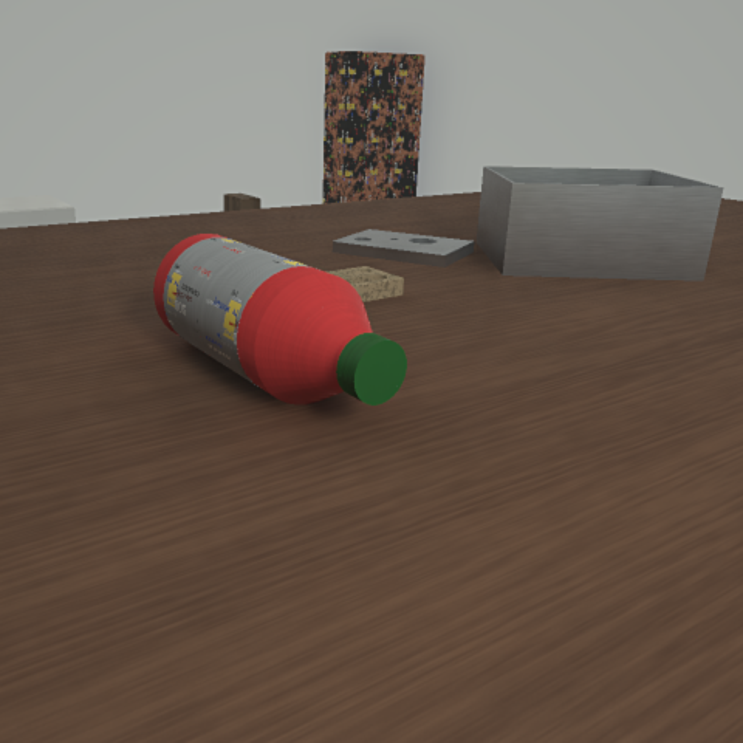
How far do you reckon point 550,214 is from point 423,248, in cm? 12.2
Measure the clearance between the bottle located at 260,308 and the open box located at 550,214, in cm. 26.7
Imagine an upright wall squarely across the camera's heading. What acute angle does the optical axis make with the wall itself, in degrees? 69
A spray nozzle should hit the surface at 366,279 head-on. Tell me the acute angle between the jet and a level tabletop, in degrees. 87
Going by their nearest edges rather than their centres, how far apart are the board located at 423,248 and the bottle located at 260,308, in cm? 25.2
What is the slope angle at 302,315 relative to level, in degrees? 49
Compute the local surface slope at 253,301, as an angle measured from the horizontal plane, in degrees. 52
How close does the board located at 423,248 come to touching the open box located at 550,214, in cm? 1.1
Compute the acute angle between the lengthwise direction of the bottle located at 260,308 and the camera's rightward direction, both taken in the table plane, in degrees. 51
